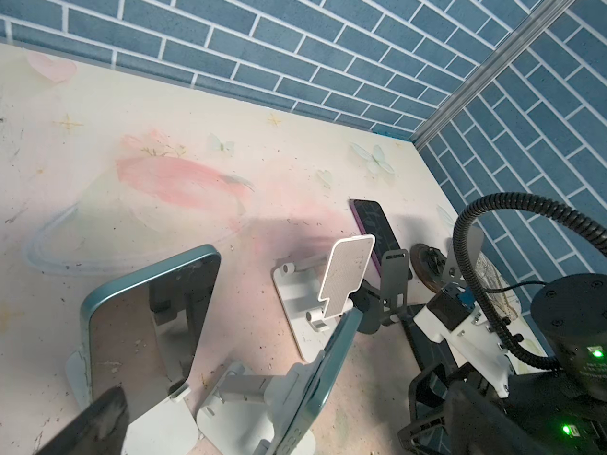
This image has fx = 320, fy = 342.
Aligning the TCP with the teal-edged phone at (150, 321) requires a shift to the left.
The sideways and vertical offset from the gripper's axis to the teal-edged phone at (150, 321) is 69 mm to the left and 36 mm down.
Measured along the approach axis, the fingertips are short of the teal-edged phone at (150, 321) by 68 mm.
